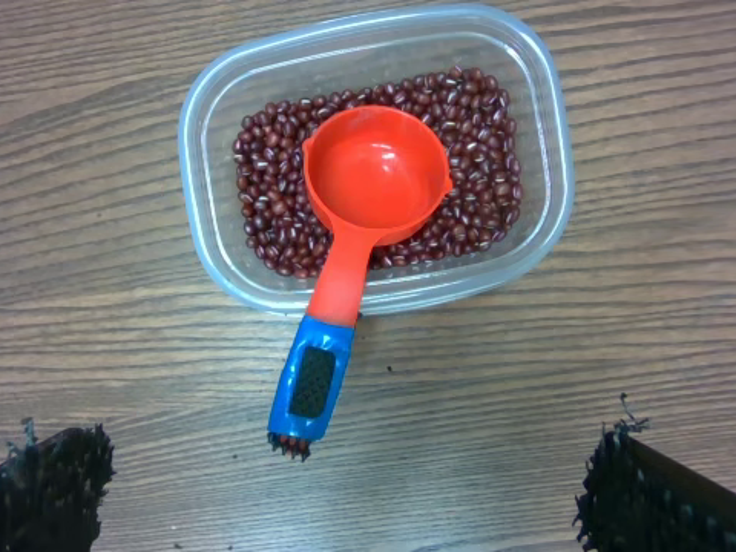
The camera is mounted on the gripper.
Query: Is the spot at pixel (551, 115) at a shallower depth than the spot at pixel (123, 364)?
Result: yes
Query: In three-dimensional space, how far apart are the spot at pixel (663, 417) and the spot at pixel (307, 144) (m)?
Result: roughly 0.239 metres
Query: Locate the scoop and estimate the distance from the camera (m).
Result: (373, 170), 0.240 metres
